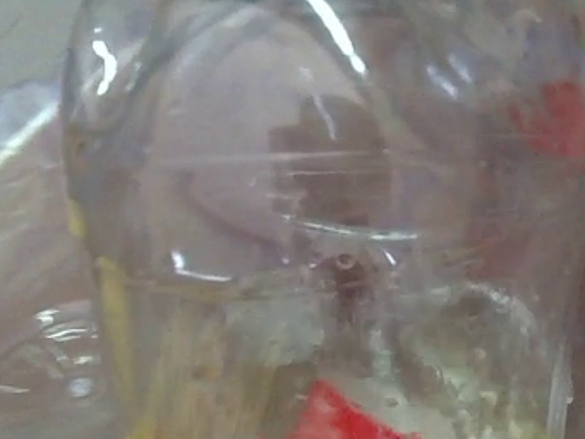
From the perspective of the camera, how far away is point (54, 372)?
150 mm

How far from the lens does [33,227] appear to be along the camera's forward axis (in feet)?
0.47

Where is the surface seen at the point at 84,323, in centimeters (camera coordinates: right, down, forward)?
(-4.6, 2.3, 15.2)

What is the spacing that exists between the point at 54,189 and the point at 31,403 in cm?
4.7

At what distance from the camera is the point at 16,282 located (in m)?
0.14

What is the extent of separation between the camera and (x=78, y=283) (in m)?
0.15

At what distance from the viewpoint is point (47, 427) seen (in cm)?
15.0

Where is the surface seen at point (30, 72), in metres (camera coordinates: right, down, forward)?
(-0.215, -0.120, 0.571)

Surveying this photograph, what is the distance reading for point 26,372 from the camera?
14.9cm

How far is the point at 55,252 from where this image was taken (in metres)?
0.14

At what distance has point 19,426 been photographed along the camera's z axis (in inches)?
5.86

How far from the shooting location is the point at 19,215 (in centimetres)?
14.3

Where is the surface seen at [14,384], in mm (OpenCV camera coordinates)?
(-60, 36, 148)
